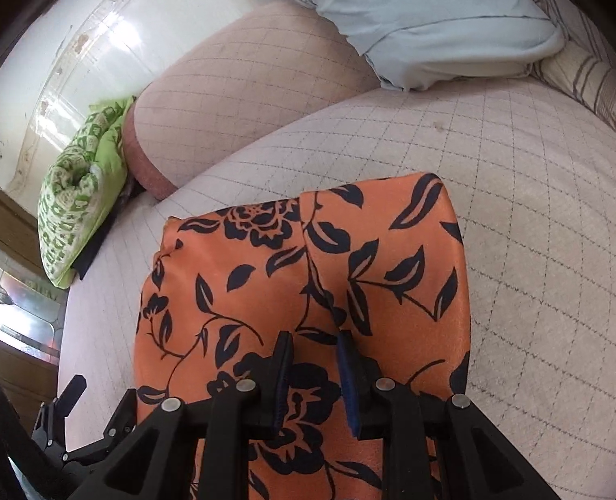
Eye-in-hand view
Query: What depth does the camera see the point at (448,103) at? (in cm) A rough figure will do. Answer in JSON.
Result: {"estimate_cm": 22}
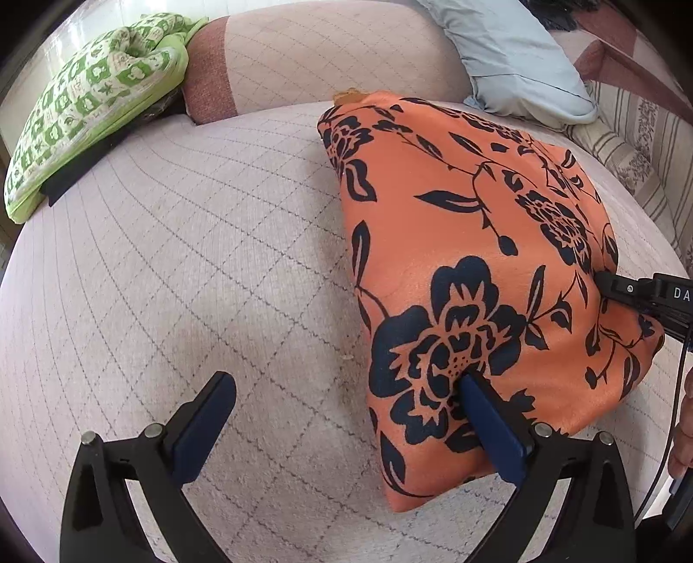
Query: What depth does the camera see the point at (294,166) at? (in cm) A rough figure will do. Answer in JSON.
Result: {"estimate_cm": 24}
